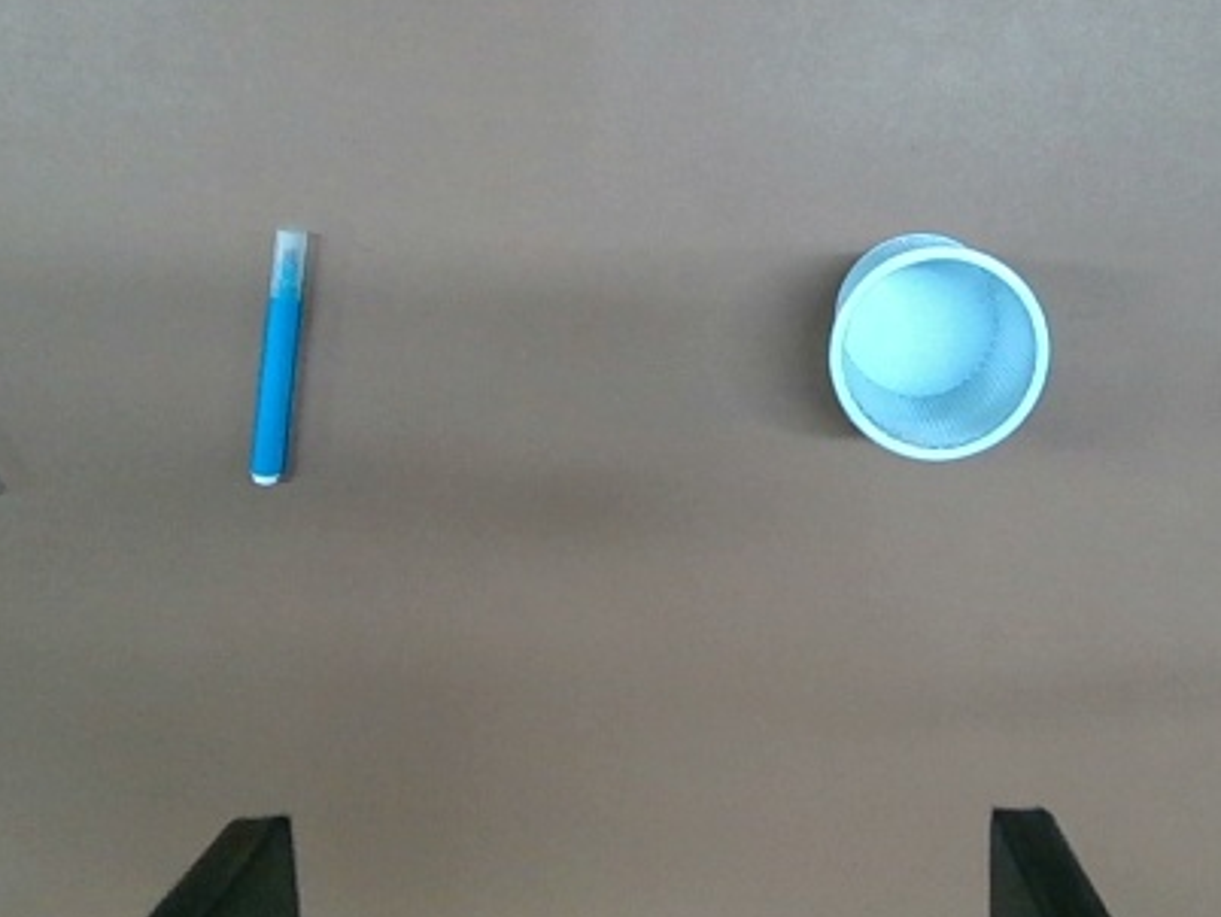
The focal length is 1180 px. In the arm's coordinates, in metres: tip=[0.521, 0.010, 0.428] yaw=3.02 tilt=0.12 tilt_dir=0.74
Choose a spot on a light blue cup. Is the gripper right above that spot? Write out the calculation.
Light blue cup: pixel (937, 332)
Spot straight below the gripper: (759, 349)
Gap right in the picture ~ 0.086 m
Gap up in the picture ~ 0.008 m
Picture right, in the arm's axes = (cos(yaw), sin(yaw)) = (cos(3.02), sin(3.02)) = (-0.993, 0.121)
Picture up, in the arm's axes = (-sin(yaw), cos(yaw)) = (-0.121, -0.993)
Move = gap right * picture right + gap up * picture up = 0.086 * (-0.993, 0.121) + 0.008 * (-0.121, -0.993) = (-0.086, 0.002) m
Target = tip + move = (0.521, 0.010) + (-0.086, 0.002) = (0.435, 0.012) m
Length of the move = sqrt((-0.086)**2 + 0.002**2) = 0.086 m
Lined up (within 0.02 m)? 0.086 >= 0.02, so no
